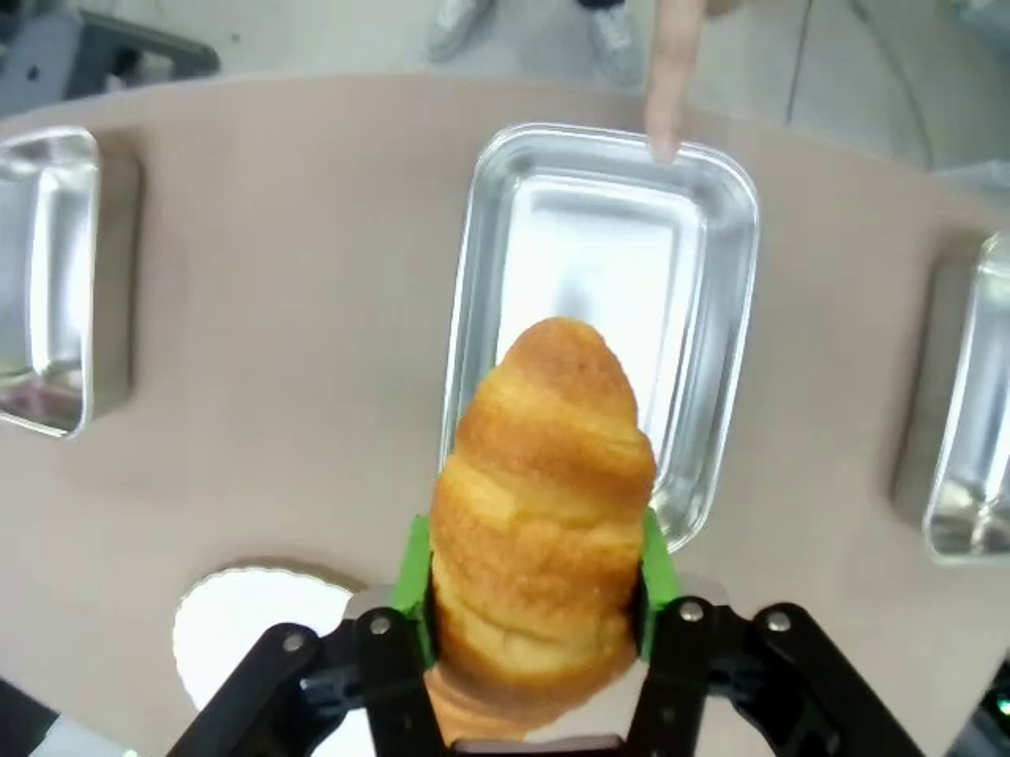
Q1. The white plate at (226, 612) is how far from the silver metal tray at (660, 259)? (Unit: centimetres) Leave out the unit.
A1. 35.4

